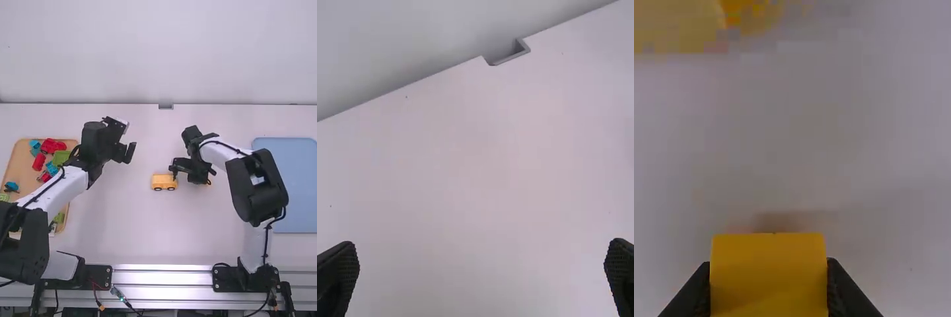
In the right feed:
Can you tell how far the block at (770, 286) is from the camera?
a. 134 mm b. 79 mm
b. 79 mm
